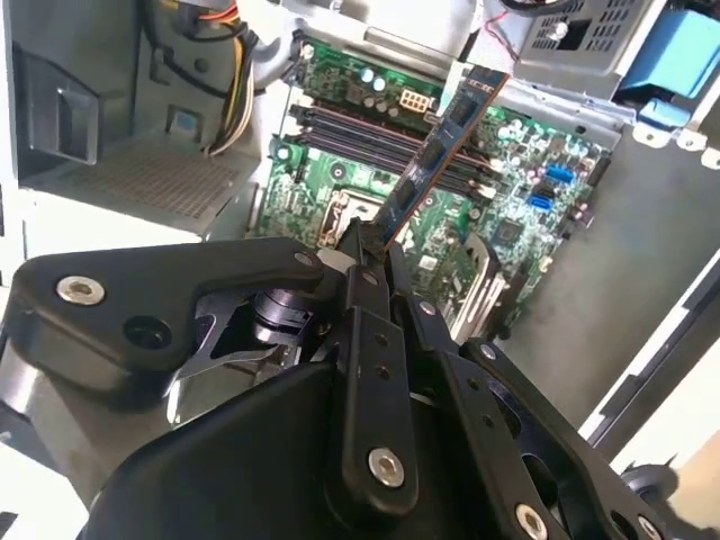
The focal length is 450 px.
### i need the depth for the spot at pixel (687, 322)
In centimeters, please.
22.2 cm

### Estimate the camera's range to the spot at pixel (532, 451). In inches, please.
3.7 in

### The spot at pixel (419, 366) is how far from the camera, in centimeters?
10.2 cm

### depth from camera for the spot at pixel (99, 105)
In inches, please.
7.4 in

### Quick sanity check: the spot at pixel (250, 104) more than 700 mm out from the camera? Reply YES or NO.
NO

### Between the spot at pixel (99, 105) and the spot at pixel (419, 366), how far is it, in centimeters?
17.8 cm

